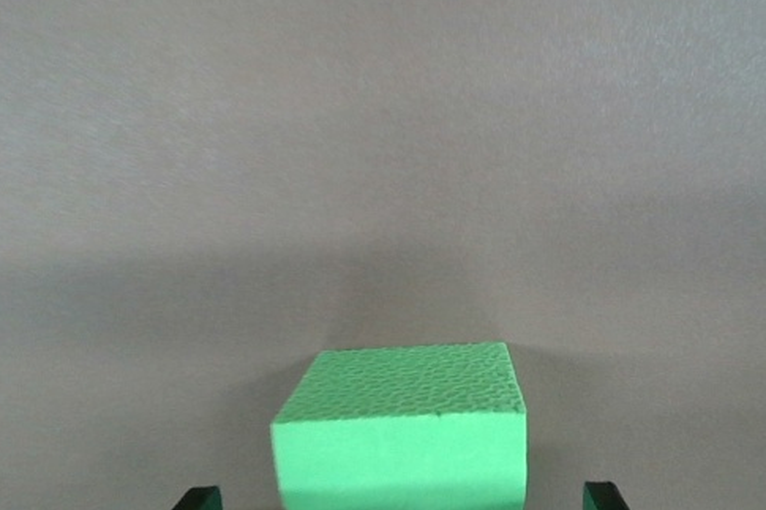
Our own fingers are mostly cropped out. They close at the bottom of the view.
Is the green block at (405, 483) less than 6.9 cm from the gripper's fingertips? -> yes
